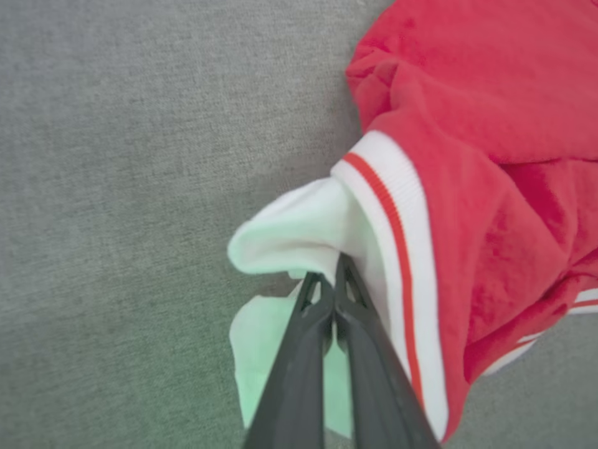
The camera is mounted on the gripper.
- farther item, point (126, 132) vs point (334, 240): point (126, 132)
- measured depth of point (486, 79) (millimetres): 158
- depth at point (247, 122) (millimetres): 142
